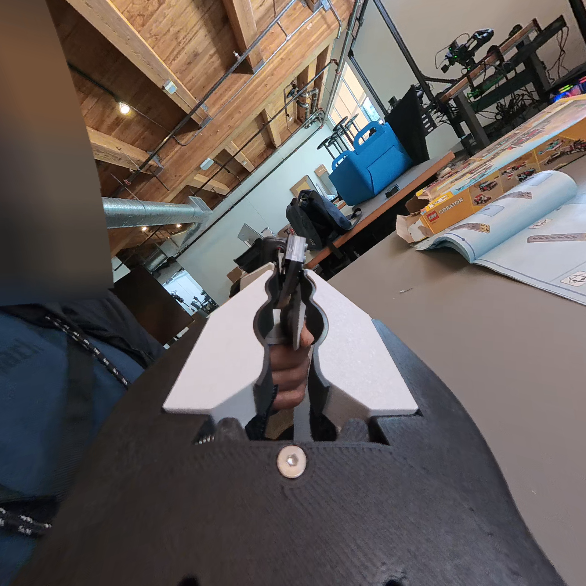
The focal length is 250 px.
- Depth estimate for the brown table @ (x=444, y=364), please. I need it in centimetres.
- 22.3 centimetres
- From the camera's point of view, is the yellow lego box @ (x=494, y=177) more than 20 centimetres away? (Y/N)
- Y
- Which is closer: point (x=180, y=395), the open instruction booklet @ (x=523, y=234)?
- point (x=180, y=395)
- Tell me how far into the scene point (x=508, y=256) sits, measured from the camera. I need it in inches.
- 10.6 inches
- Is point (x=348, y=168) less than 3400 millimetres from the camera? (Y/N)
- Y
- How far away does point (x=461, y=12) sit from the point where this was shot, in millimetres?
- 2557 millimetres
